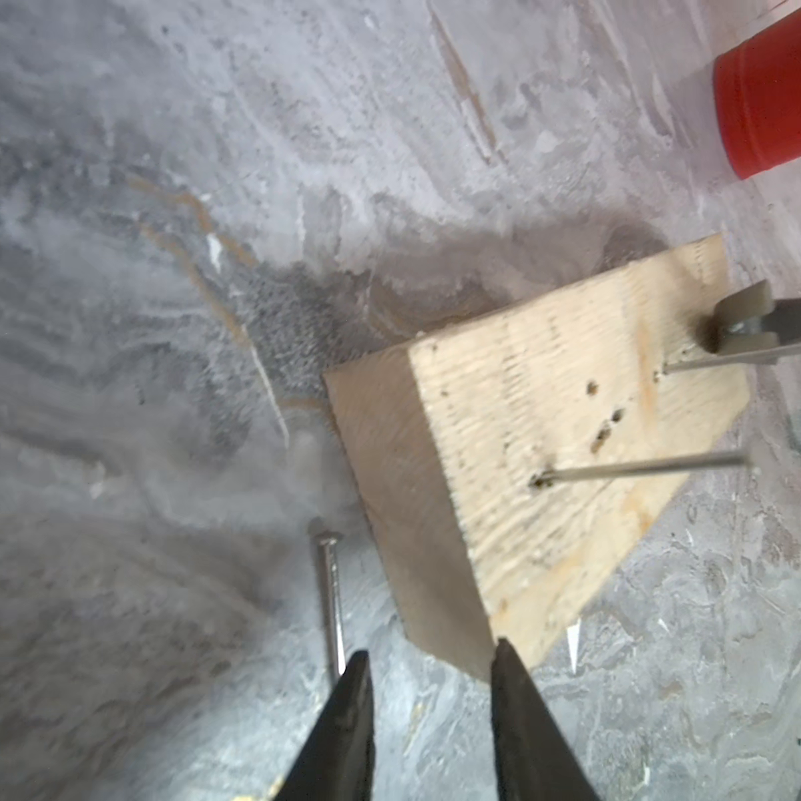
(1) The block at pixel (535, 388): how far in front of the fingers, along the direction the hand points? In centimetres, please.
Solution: 4.1
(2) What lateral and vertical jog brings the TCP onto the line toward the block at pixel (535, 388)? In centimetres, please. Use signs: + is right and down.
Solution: (2.6, -4.1)
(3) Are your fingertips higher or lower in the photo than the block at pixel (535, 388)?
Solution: lower
